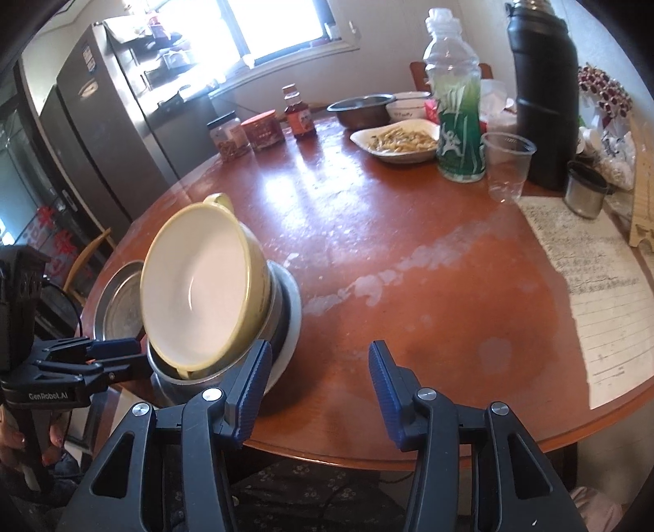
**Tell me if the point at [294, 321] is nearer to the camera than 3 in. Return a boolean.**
False

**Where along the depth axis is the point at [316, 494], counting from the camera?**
22.0 cm.

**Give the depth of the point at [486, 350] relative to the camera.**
15.1 cm.

